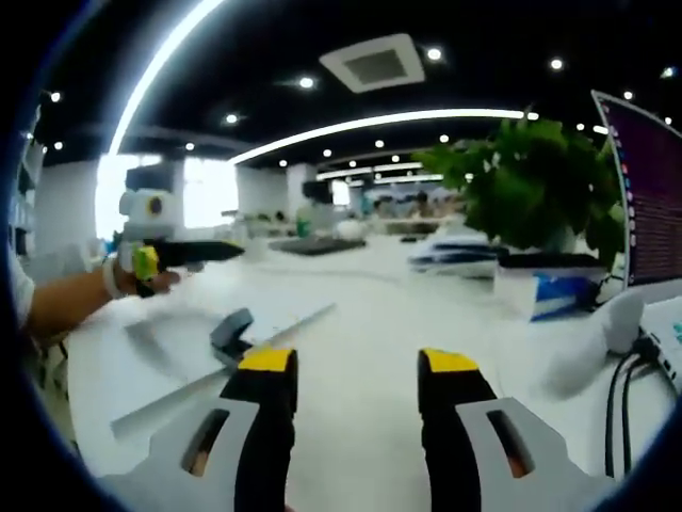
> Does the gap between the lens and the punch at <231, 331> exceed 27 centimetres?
No
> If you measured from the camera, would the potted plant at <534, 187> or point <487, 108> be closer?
The potted plant at <534, 187>
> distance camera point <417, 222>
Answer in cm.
Approximately 310.2 centimetres
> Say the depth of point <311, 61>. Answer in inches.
Approximately 79.6 inches
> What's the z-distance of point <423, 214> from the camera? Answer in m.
Approximately 3.444 metres
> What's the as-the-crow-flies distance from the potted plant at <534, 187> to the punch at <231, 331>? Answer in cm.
Approximately 33.0 centimetres
